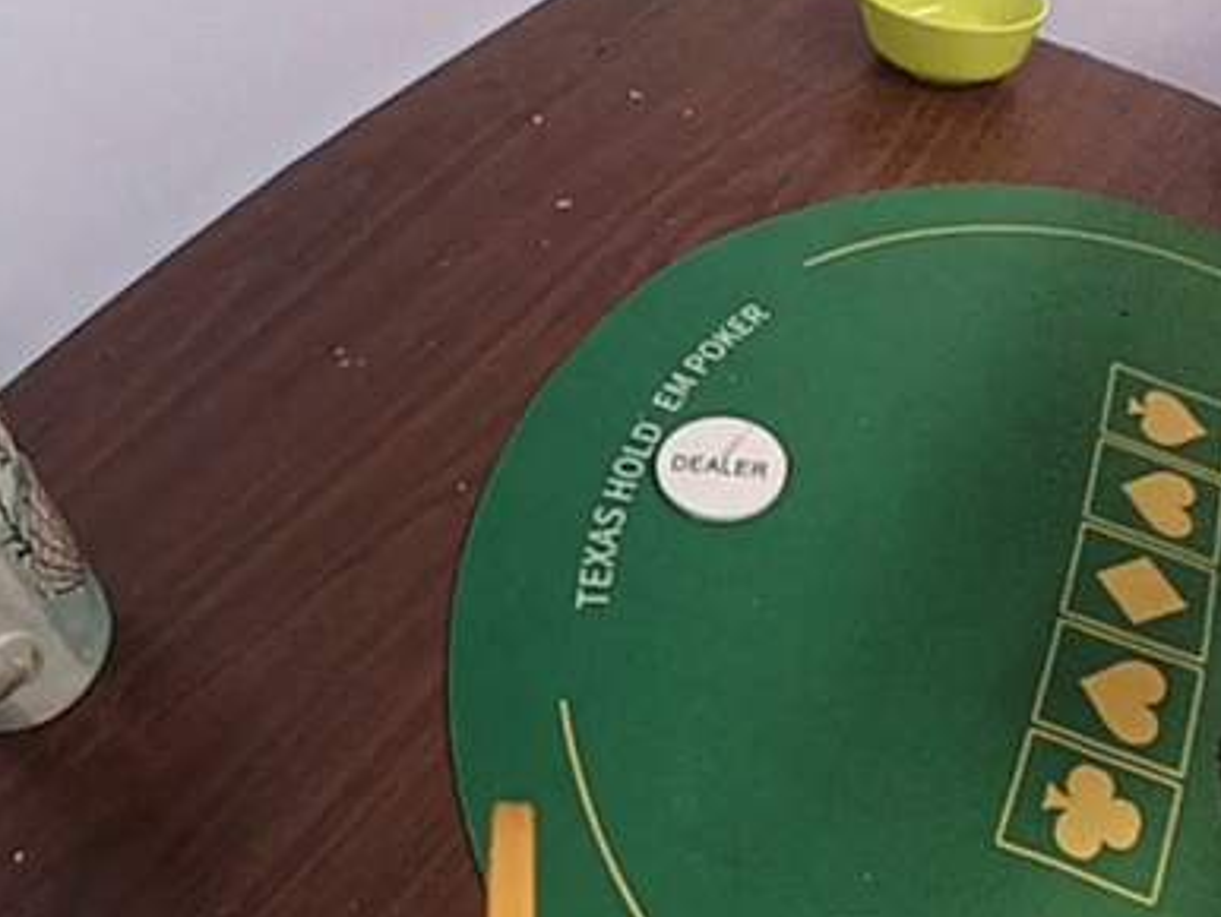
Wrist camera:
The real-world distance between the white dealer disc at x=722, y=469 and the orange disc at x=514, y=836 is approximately 29.5 cm.
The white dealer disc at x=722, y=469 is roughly 4.8 cm across.
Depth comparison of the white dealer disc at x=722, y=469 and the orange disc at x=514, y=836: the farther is the white dealer disc.
